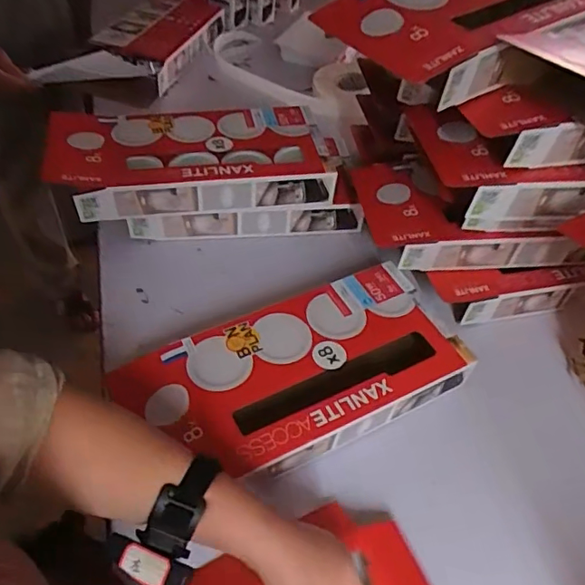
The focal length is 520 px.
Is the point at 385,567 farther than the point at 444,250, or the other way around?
the point at 444,250

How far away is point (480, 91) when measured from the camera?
1.828ft

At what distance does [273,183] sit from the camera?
0.749 metres

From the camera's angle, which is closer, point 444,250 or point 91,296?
point 444,250

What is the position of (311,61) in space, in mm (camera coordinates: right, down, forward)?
(49, -581, 1309)

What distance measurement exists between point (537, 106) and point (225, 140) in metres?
0.434

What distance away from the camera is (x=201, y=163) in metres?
0.761

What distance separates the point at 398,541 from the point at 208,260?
0.504 m

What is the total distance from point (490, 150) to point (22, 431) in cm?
55.0

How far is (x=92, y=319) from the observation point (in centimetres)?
166.9

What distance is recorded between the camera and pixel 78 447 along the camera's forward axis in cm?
38.6

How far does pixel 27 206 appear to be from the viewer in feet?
4.771

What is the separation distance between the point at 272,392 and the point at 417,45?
0.395 m

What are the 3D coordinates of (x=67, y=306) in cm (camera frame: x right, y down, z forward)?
(-72.3, 4.5, 167.6)

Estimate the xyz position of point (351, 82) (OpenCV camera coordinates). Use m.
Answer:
(0.133, -0.472, 1.173)

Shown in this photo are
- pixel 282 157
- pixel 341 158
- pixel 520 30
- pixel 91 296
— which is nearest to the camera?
pixel 520 30

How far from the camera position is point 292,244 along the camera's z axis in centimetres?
84.2

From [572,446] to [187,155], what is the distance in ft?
2.106

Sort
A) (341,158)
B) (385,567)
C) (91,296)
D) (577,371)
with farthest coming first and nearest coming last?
(91,296) → (341,158) → (577,371) → (385,567)

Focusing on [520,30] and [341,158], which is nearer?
[520,30]

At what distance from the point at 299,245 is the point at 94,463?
1.714 feet

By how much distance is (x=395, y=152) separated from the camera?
82.4 cm

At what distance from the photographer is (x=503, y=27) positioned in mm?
547
